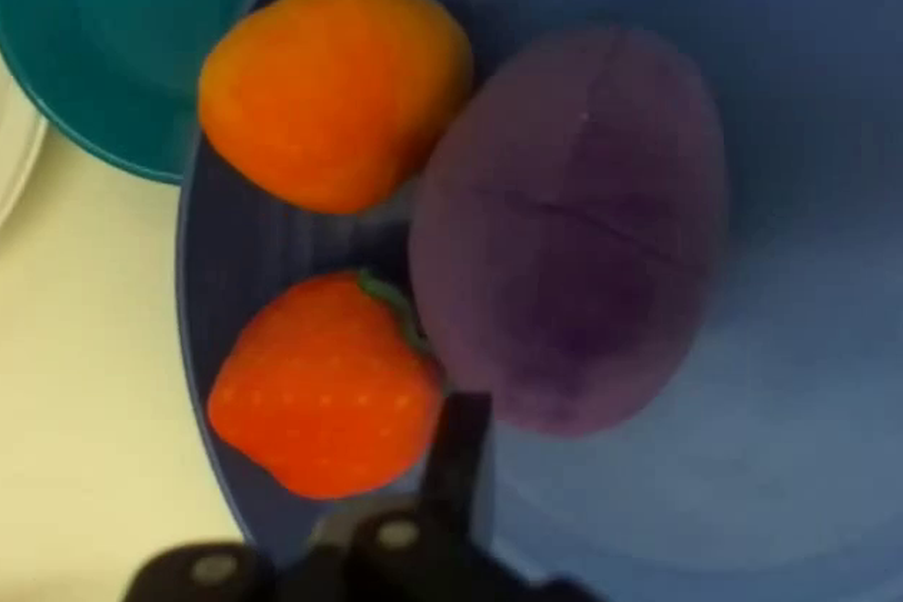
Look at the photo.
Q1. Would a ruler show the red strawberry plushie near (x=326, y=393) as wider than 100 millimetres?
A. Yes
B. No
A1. B

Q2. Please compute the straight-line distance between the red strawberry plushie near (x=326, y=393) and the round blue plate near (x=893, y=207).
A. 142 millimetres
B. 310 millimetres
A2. A

